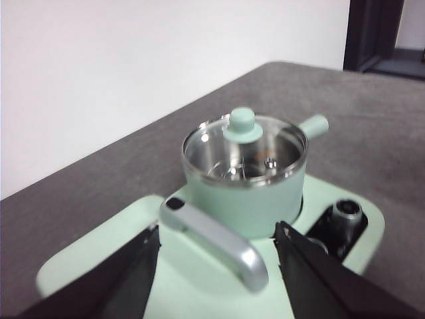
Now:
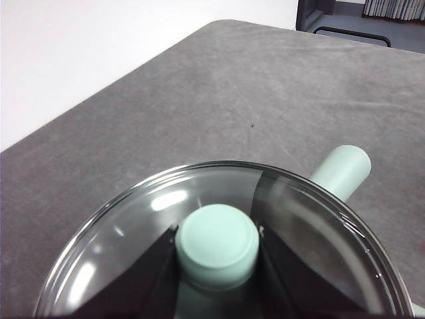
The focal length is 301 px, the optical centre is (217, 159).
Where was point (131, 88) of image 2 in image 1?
[207, 103]
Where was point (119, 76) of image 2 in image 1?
[200, 96]
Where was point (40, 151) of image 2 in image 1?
[154, 134]
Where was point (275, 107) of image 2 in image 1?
[301, 115]
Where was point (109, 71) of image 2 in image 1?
[195, 92]
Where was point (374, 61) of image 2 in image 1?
[383, 89]
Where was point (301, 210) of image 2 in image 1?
[283, 132]
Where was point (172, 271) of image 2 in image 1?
on the gripper
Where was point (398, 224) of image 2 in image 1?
[364, 176]
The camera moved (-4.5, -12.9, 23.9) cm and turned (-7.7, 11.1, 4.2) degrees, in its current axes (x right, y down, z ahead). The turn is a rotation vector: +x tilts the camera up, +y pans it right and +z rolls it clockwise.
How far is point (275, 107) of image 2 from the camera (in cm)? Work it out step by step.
Same point in image 1: (301, 115)
Lens distortion: small
Without the rotation = (301, 115) rotated by (7.7, -11.1, -4.2) degrees = (237, 71)
Disparity in x = 237 - 275 = -38 px
Pixels from centre = 237 - 217 = 20 px
Depth = (focal length * move right - pixels from centre * move ahead) / disparity = (301 * (-4.5) - 20 * 23.9) / (-38) = (-1354.5 - 478) / (-38) = -1832.5 / (-38) = 48.2 cm
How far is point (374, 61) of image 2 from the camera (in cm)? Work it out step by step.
Same point in image 1: (383, 89)
Lens distortion: small
Without the rotation = (383, 89) rotated by (7.7, -11.1, -4.2) degrees = (312, 43)
Disparity in x = 312 - 374 = -62 px
Pixels from centre = 312 - 217 = 95 px
Depth = (focal length * move right - pixels from centre * move ahead) / disparity = (301 * (-4.5) - 95 * 23.9) / (-62) = (-1354.5 - 2270.5) / (-62) = -3625 / (-62) = 58.5 cm
